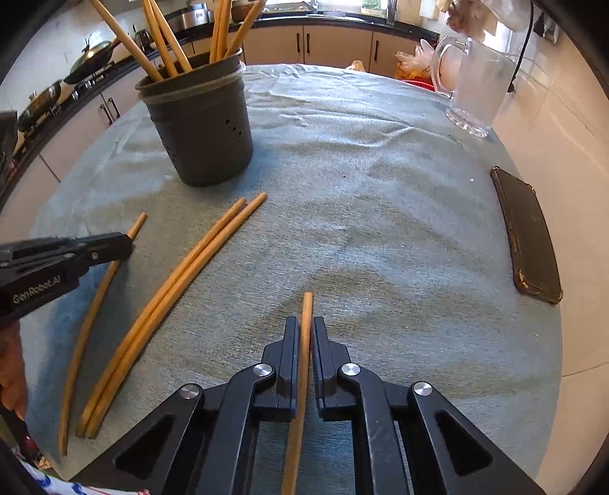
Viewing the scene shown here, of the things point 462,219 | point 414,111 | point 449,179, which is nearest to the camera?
point 462,219

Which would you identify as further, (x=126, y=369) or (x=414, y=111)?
(x=414, y=111)

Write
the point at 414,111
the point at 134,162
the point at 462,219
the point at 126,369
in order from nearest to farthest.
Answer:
the point at 126,369 < the point at 462,219 < the point at 134,162 < the point at 414,111

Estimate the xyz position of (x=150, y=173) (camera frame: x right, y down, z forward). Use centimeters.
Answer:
(-15.8, -9.4, 19.5)

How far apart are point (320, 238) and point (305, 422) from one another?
0.373 ft

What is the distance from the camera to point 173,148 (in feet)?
0.471

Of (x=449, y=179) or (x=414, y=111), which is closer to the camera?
(x=449, y=179)

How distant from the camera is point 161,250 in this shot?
153 millimetres

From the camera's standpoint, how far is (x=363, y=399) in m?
0.063

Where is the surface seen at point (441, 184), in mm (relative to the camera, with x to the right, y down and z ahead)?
(133, -74, 181)

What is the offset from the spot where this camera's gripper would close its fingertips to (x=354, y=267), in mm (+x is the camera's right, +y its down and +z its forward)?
(33, -34, 16)

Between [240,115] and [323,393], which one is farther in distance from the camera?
[240,115]

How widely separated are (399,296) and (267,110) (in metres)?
0.252

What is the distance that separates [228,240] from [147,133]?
0.824 ft

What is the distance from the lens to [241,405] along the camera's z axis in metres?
0.060

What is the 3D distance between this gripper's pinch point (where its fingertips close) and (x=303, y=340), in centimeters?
1.5

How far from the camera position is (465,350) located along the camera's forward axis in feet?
0.382

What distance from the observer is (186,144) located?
0.459 ft

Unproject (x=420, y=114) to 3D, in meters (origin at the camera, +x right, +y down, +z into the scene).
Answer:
(0.168, -0.209, 0.247)

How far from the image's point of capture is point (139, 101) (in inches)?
12.65

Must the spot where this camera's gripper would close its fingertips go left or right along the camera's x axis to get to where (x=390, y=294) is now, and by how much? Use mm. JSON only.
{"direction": "right", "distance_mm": 55}

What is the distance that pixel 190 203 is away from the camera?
173 mm

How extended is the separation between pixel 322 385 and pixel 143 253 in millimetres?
161

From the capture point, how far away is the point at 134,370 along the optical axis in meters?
0.113

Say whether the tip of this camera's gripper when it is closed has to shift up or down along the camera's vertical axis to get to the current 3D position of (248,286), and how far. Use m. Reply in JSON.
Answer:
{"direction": "up", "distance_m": 0.022}

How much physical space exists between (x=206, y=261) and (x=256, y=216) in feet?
0.158

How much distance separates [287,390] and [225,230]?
0.377 ft
